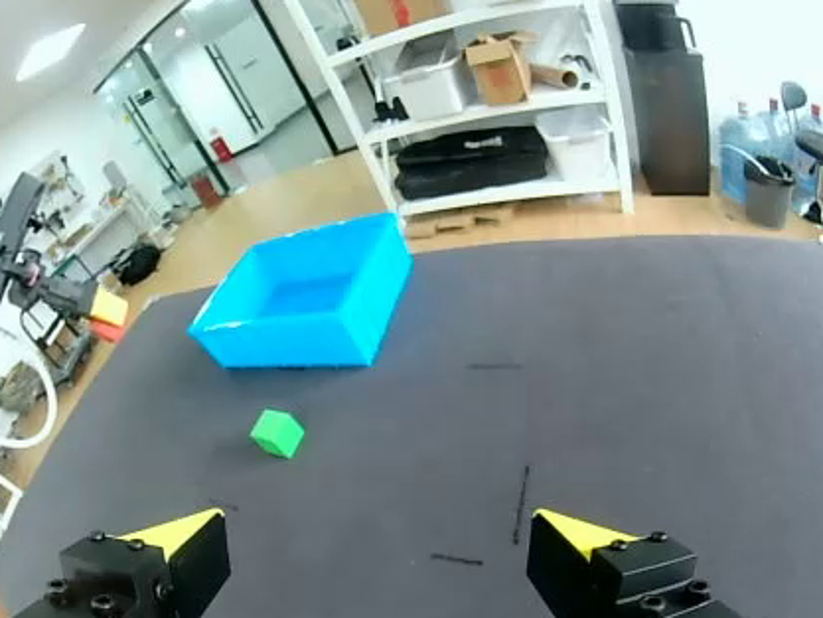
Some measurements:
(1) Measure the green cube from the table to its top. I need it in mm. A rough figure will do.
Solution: 27
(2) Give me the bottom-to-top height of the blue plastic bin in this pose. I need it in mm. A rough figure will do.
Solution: 72
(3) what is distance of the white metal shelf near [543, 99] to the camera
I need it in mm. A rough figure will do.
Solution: 1255
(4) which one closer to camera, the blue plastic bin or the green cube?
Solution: green cube
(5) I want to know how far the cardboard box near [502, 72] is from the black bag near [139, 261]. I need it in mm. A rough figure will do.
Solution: 3585
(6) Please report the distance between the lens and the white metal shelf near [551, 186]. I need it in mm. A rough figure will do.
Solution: 1589
